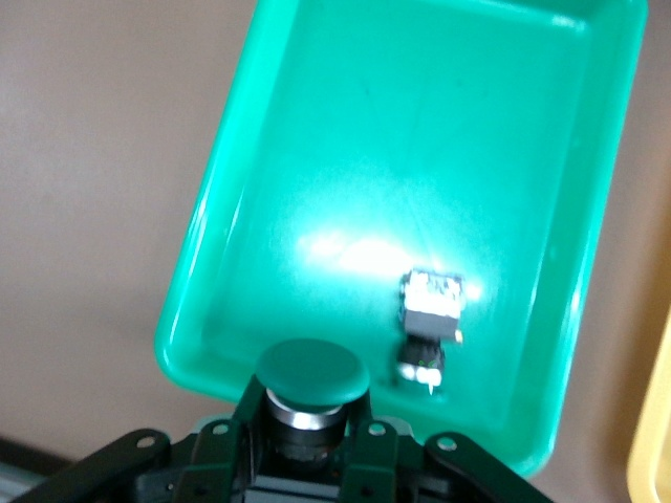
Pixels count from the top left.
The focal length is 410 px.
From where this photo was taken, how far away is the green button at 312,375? Depth: 5.3 in.
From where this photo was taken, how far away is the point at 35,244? Depth: 11.4 in.
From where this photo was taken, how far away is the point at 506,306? Depth: 10.7 in.
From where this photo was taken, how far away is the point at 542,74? Depth: 11.3 in.
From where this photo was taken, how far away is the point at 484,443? Depth: 10.0 in.
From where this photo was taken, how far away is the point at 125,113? Depth: 11.7 in.
